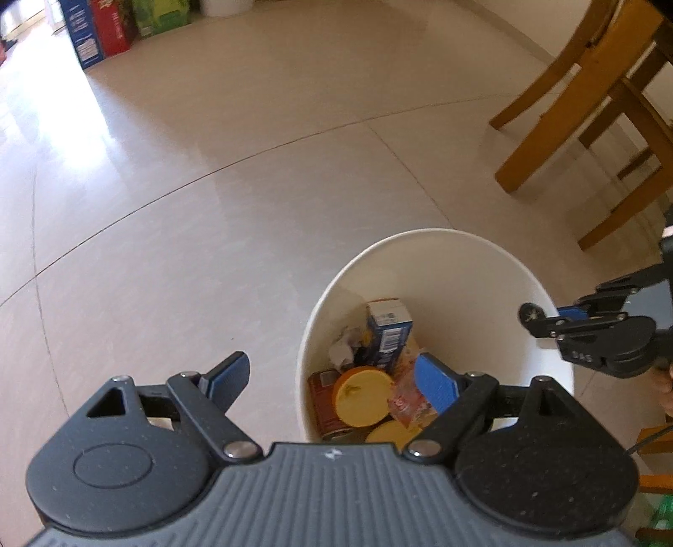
Q: Camera-to-pixel (151, 103) range? Reply in plain English.
A: Its depth is about 569 mm.
Q: Camera distance of pixel (417, 75)? Reply in plain English.
A: 732 mm.
Q: Please give distance of pixel (187, 259) from pixel (524, 96). Reply in plain English.
A: The distance is about 897 mm.
